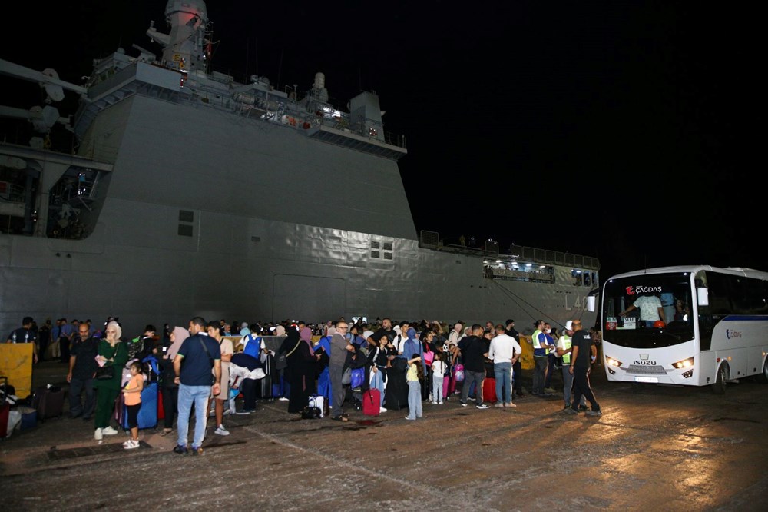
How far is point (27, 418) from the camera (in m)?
6.930
